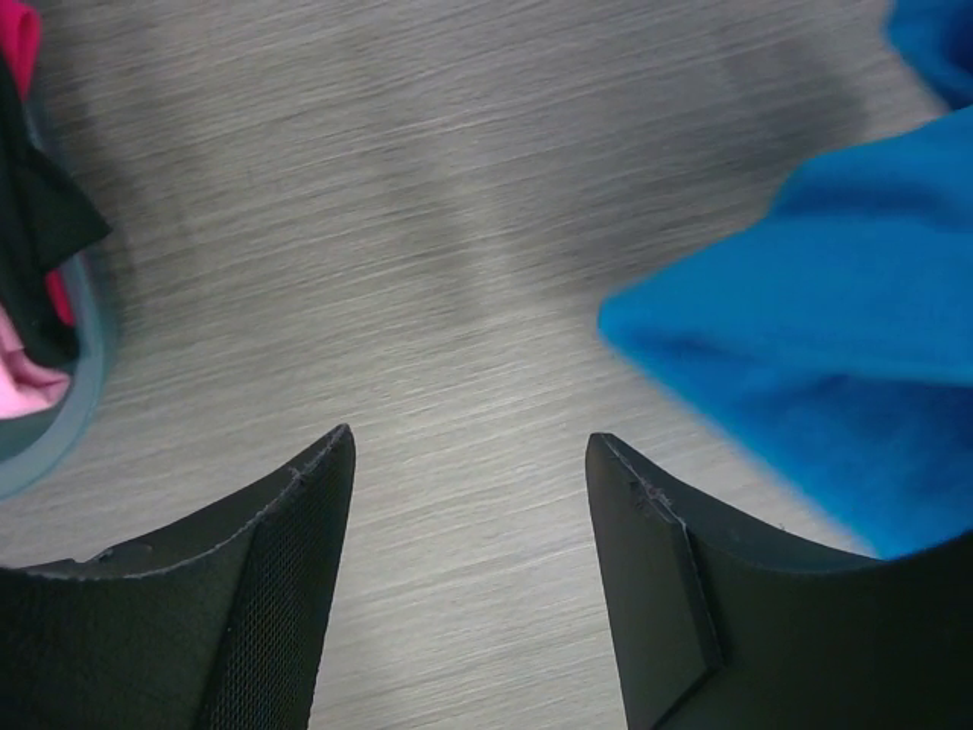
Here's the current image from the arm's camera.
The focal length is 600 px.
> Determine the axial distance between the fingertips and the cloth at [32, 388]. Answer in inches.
3.4in
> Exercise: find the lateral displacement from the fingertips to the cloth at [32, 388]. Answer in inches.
8.0in to the left
